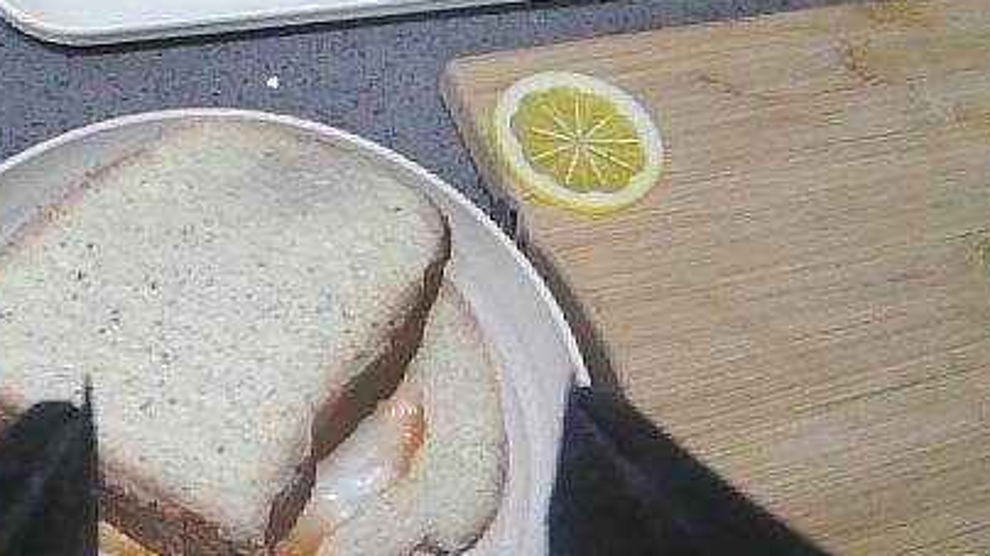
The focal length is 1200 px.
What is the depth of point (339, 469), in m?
0.310
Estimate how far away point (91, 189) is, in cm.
33.5
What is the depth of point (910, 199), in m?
0.408
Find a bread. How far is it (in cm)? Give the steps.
Location: (238, 275)
Opposite edges: (24, 224), (365, 413)
Apparent size = sqrt((365 - 24)^2 + (413 - 224)^2) = 390 px
True size ≈ 10.4 cm
Depth = focal length * true size / apparent size = 1200 * 10.4 / 390 = 32.0 cm
